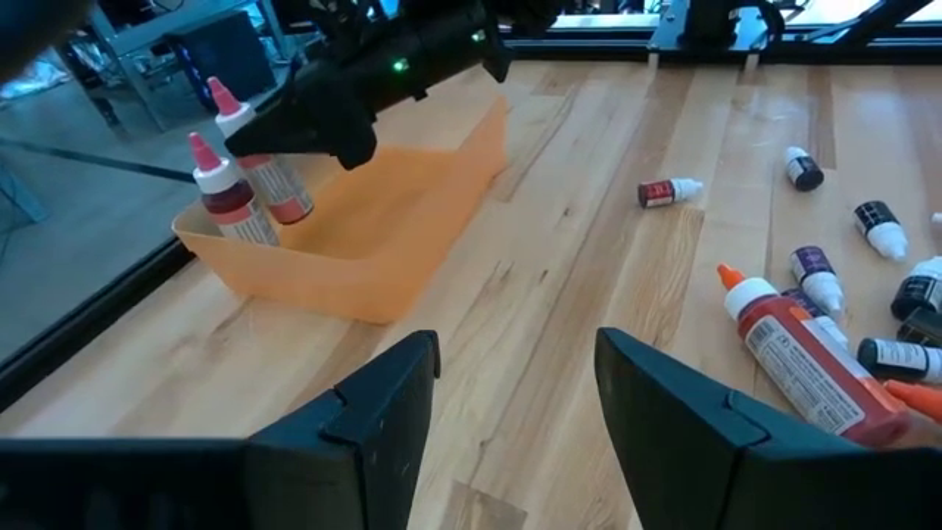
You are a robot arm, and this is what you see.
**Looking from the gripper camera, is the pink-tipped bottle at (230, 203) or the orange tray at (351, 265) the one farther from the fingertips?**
the pink-tipped bottle

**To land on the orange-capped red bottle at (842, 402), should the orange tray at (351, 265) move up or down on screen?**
down

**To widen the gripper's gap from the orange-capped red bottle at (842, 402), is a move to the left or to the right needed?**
left

